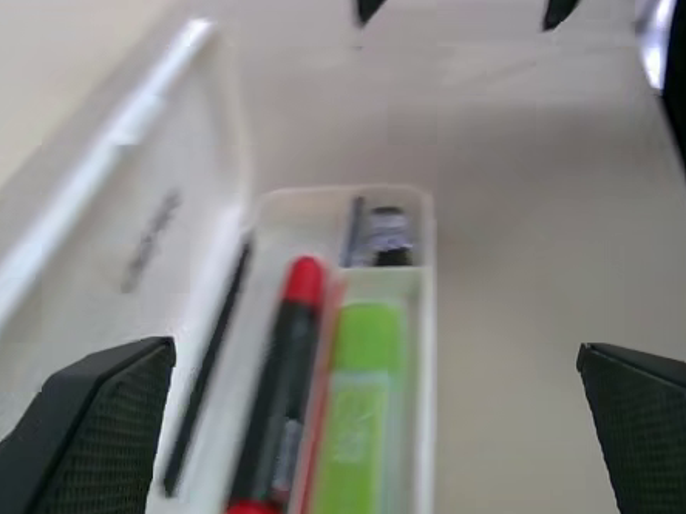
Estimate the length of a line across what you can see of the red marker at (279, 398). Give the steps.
True size ≈ 1.8 cm
Opposite edges: (256, 392), (306, 405)
Apparent size = √((306 - 256)² + (405 - 392)²) = 52 px
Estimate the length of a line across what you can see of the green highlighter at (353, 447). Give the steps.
True size ≈ 2.3 cm
Opposite edges: (321, 445), (390, 451)
Apparent size = √((390 - 321)² + (451 - 445)²) = 69 px
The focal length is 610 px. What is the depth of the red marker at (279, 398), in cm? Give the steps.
Distance from the camera = focal length × true size / apparent size = 610 × 1.8 / 52 = 21.1 cm
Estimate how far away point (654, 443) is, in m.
0.080
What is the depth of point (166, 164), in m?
0.213
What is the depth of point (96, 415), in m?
0.071
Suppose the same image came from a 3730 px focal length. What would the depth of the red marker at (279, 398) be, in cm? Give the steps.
Distance from the camera = focal length × true size / apparent size = 3730 × 1.8 / 52 = 129.1 cm
